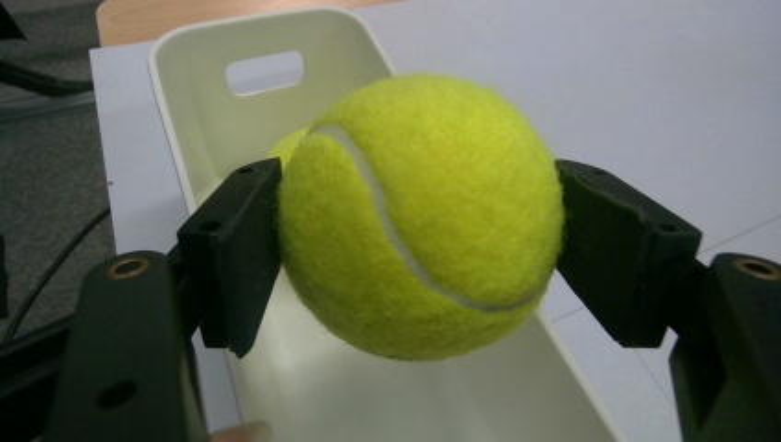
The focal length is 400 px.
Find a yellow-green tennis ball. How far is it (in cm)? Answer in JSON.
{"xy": [420, 212], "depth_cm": 7.8}
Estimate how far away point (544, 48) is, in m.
0.349
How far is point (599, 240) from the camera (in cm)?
8.8
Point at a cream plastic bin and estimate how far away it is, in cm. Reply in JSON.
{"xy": [332, 393], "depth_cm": 19.0}
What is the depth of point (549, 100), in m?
0.316
